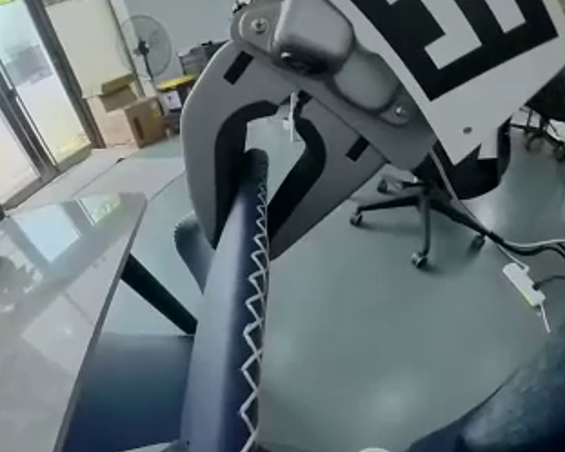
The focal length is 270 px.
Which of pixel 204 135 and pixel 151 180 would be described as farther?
pixel 151 180

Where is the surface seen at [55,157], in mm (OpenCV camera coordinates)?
(-2696, -1052, 2775)

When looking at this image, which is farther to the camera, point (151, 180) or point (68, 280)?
point (151, 180)

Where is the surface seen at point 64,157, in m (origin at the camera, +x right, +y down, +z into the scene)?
(-2.642, -1.058, 2.886)

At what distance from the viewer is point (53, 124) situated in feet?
8.821

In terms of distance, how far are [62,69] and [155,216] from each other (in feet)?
8.981

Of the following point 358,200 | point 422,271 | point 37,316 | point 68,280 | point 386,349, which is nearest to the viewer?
point 37,316

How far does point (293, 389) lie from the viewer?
0.810 m

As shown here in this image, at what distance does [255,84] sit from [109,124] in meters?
3.622

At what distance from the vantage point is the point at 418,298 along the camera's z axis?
43.48 inches

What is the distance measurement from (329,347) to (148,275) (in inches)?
28.83

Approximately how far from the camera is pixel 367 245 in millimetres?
1361

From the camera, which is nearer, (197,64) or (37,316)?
(37,316)

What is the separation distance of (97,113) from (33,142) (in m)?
0.844

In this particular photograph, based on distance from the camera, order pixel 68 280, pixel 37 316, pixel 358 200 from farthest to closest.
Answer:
1. pixel 358 200
2. pixel 68 280
3. pixel 37 316

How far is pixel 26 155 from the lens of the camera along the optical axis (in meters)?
2.435

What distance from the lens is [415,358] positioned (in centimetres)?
89.6

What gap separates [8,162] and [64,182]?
74.8 centimetres

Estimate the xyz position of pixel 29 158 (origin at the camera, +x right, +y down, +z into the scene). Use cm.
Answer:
(-283.4, -101.5, 247.5)

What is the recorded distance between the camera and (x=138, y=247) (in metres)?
1.464

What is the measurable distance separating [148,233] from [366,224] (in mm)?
1248

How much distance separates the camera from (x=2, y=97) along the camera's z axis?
2.082 m

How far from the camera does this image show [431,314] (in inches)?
41.00
